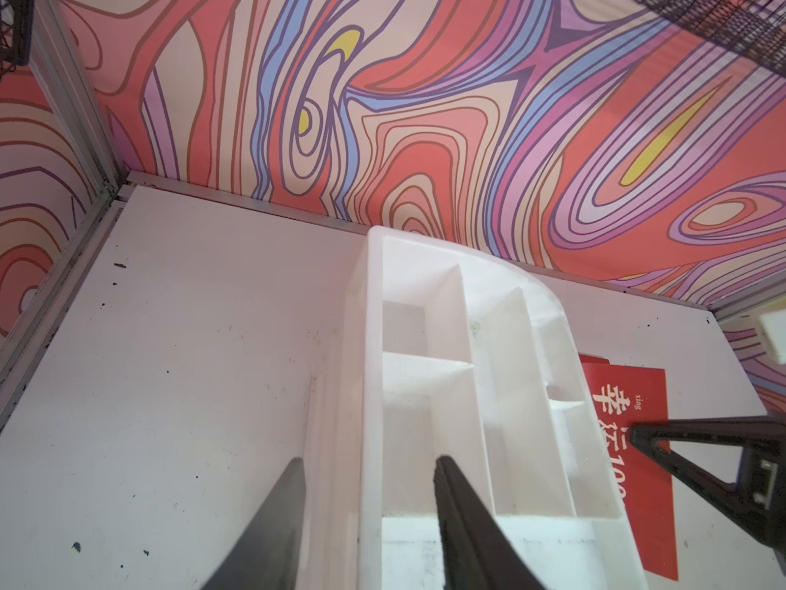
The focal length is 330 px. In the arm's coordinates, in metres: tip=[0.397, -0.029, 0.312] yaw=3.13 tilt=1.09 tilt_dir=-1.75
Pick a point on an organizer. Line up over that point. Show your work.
Organizer: pixel (455, 375)
Where the gripper would land: (332, 493)
Error right in the picture ≈ 0.064 m
Error up in the picture ≈ 0.053 m
Picture right, in the arm's axes = (cos(yaw), sin(yaw)) = (cos(3.13), sin(3.13)) = (-1.000, 0.012)
Picture up, in the arm's axes = (-sin(yaw), cos(yaw)) = (-0.012, -1.000)
Move = error right × picture right + error up × picture up = 0.064 × (-1.000, 0.012) + 0.053 × (-0.012, -1.000) = (-0.065, -0.052) m
New position = tip + move = (0.397, -0.029) + (-0.065, -0.052) = (0.332, -0.081) m
Distance to move = √((-0.065)² + (-0.052)²) = 0.083 m
Lined up before moving (within 0.02 m)? 0.083 ≥ 0.02, so no
